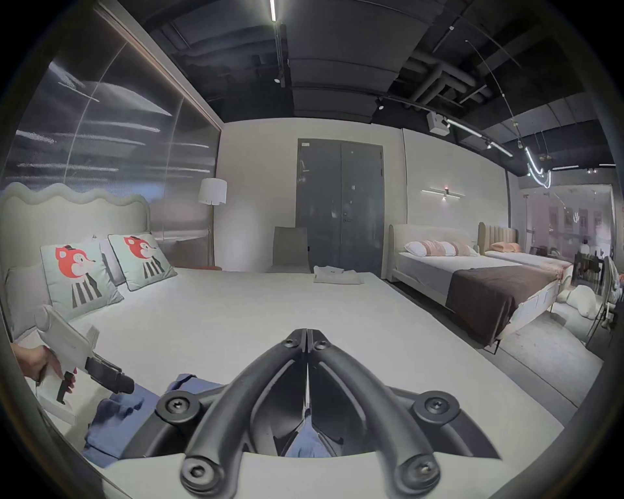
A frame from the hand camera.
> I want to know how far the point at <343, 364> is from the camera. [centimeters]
7.2 cm.
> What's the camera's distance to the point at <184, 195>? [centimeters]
193.6 cm.
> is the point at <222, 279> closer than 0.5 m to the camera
Nope.
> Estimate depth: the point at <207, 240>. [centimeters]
258.1 cm.
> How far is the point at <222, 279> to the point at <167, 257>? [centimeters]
121.0 cm.
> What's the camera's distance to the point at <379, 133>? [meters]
2.731 m.
